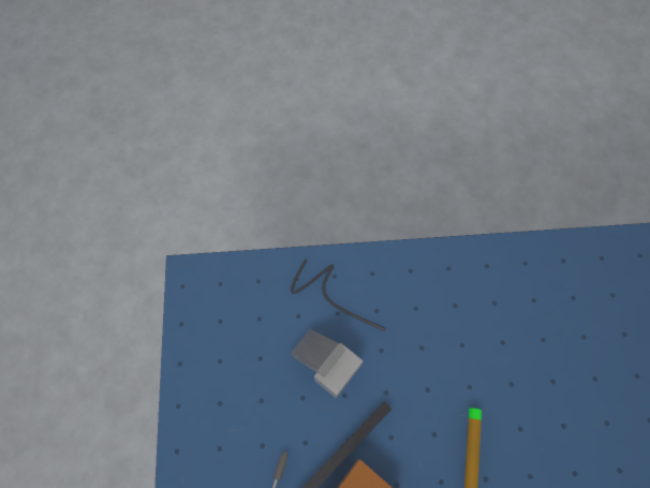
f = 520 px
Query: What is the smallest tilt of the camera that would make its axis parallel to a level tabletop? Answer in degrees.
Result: 68 deg
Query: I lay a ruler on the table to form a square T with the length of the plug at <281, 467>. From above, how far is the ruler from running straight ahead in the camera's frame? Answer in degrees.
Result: 72 deg
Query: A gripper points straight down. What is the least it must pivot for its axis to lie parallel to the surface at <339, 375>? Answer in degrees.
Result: 90 deg
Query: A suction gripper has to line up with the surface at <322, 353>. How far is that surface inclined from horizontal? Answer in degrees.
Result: 49 deg
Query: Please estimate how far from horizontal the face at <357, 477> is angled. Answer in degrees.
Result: 0 deg
